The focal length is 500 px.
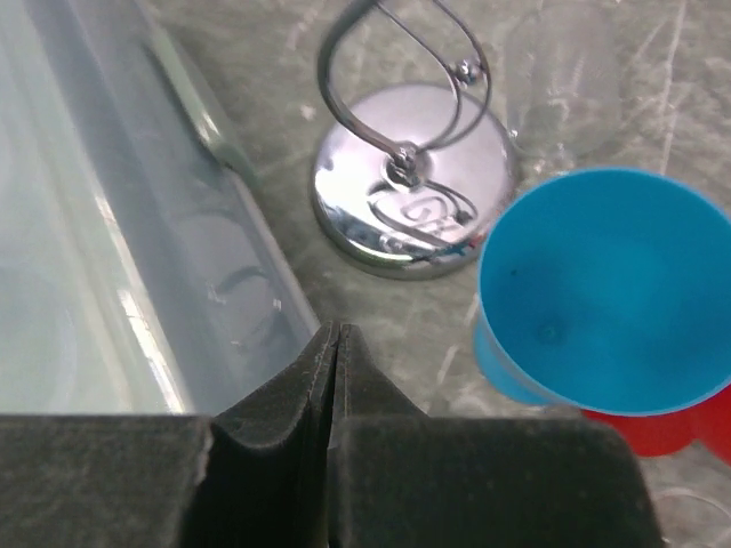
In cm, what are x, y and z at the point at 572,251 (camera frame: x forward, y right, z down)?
(22.5, 9.3, -1.0)

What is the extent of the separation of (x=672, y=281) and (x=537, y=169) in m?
0.17

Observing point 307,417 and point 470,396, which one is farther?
point 470,396

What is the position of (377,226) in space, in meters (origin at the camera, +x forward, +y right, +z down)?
(0.336, 0.008, -0.032)

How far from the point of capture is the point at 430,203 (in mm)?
334

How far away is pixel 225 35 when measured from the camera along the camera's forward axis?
0.43 m

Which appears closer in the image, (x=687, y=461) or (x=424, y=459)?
(x=424, y=459)

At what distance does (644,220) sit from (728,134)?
0.690 ft

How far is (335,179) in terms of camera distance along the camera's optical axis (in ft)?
1.15

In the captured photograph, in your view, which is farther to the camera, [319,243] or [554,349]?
[319,243]

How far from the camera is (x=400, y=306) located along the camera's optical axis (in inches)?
13.30

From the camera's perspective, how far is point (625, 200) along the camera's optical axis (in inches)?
7.31

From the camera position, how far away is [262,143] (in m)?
0.39

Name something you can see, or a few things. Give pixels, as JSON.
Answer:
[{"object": "silver wine glass rack", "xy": [369, 200]}]

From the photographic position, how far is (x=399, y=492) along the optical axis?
0.099 ft

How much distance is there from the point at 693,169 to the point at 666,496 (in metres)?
0.21

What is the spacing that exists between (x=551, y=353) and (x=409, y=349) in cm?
9.5

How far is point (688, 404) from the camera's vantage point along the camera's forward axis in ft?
0.48
